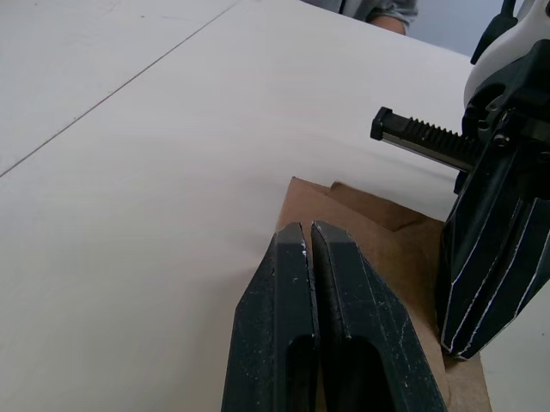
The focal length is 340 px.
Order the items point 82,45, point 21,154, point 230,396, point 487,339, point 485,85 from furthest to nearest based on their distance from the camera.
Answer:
point 82,45 → point 21,154 → point 485,85 → point 487,339 → point 230,396

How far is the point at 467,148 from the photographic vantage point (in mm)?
149

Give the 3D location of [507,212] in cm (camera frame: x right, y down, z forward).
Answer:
(6.7, 0.2, 9.6)

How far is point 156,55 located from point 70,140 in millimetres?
139

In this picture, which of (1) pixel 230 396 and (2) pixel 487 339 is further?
(2) pixel 487 339

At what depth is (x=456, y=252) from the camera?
0.096 metres

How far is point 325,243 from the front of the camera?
0.252 feet

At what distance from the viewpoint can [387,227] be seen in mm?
133

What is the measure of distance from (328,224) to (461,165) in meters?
0.094

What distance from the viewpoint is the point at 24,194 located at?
181mm

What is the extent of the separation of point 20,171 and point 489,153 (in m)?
0.231

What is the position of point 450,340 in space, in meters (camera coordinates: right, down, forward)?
(0.048, 0.037, 0.092)

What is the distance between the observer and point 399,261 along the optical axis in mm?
113

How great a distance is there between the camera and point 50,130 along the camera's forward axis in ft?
0.717

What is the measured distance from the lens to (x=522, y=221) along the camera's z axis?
0.094 m

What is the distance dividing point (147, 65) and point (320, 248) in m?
0.284

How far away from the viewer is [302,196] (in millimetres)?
126

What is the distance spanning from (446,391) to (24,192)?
21.0 cm

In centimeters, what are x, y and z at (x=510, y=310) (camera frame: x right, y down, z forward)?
(6.3, 2.8, 8.9)

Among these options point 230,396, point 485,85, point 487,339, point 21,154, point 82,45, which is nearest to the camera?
point 230,396

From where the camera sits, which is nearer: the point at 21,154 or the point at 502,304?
the point at 502,304

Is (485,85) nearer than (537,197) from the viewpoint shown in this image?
No

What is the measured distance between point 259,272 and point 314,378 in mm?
23
